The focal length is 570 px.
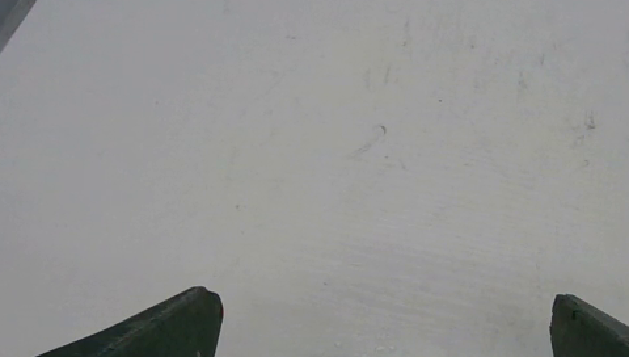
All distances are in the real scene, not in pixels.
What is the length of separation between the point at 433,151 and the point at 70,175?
0.526 feet

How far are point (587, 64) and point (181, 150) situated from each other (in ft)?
0.65

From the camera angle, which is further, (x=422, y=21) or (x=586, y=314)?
(x=422, y=21)

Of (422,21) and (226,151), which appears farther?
(422,21)

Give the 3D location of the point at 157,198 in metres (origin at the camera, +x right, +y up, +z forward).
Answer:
(-0.066, -0.009, 0.256)

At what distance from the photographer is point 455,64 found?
11.04 inches

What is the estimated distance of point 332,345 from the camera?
210 mm

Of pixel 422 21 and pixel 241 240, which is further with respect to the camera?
pixel 422 21

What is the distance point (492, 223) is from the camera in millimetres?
230

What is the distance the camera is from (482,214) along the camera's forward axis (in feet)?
0.77

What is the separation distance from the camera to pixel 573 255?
0.22 meters

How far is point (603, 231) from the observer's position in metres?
0.22

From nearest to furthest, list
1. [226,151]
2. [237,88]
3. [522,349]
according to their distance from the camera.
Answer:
[522,349]
[226,151]
[237,88]

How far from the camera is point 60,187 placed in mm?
264

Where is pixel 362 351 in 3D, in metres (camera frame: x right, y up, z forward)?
(0.018, -0.064, 0.207)

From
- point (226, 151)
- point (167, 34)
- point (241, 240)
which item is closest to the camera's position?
point (241, 240)

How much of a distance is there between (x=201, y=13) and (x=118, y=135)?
0.273ft

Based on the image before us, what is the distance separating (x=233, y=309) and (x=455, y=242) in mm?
92

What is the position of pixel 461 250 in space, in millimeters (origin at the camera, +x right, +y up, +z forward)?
(60, -29, 225)

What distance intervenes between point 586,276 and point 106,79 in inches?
9.44

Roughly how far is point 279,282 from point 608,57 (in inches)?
7.75

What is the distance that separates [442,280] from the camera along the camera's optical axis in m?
0.22

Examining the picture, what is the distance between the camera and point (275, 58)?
0.29 m
